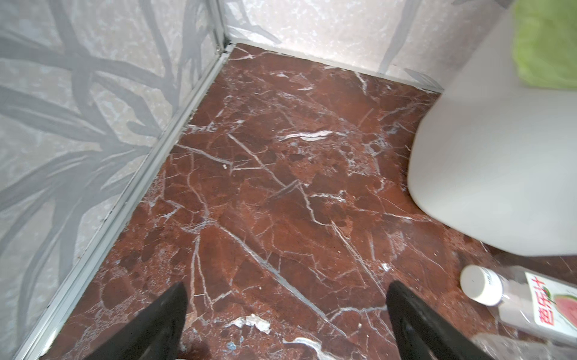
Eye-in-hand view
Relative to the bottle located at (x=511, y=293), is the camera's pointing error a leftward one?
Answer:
yes
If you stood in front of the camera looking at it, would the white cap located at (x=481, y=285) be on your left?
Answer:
yes
